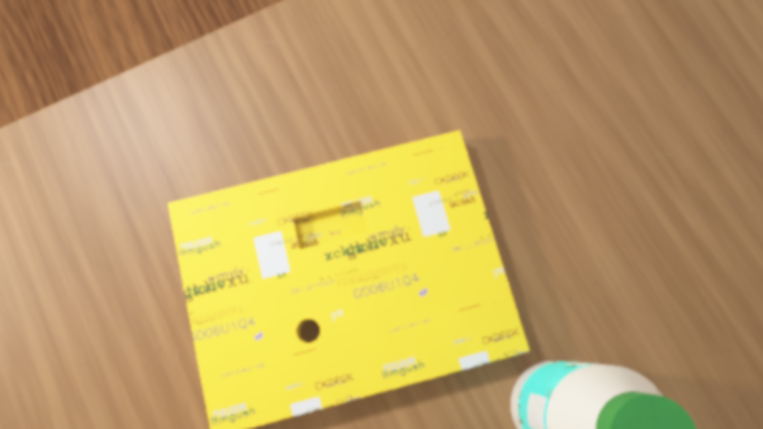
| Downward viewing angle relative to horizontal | 76 deg |
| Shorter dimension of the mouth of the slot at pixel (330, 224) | 0.018 m |
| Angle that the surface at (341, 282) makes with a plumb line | 90 deg |
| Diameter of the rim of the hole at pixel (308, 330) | 0.013 m |
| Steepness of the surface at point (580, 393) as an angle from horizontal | 64 deg |
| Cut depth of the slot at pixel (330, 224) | 0.006 m |
